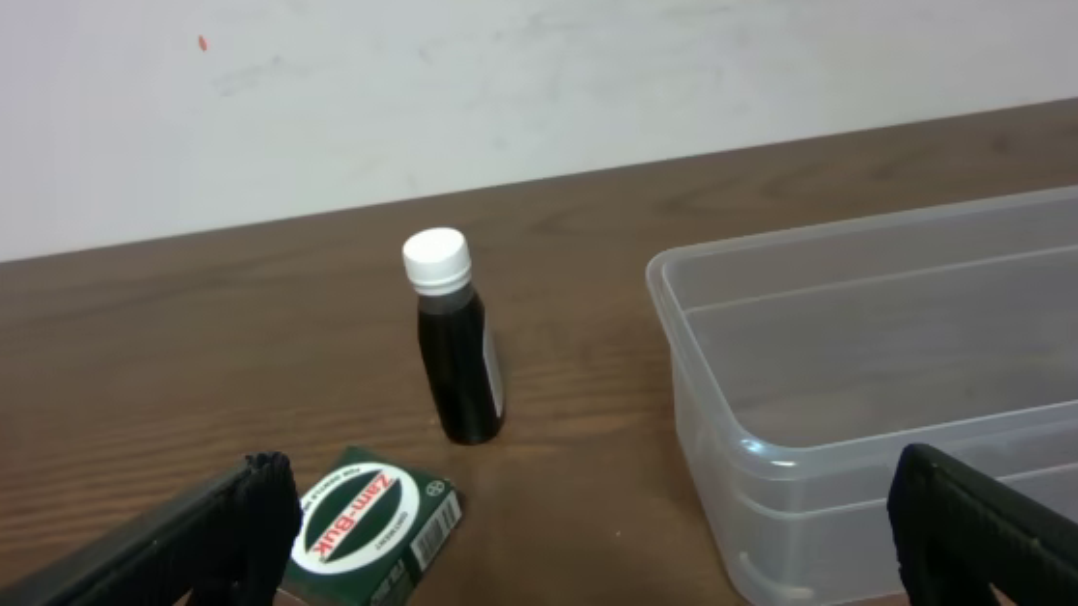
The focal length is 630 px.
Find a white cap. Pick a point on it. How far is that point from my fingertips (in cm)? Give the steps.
Where the fingertips would meet: pixel (571, 482), depth ≈ 9.5 cm
White cap: pixel (433, 249), depth ≈ 29.8 cm
Forward = object depth − fingertip depth = 29.8 − 9.5 = 20.3 cm
Right of the fingertips ≈ -6.8 cm
Down from the fingertips ≈ -3.9 cm
Distance = √(forward² + right² + down²) = √(20.3² + (-6.8)² + (-3.9)²) = 21.8 cm
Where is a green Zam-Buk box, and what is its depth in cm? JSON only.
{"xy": [383, 512], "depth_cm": 27.9}
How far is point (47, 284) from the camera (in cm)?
53.3
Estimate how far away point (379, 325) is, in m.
0.444
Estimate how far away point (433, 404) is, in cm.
37.2
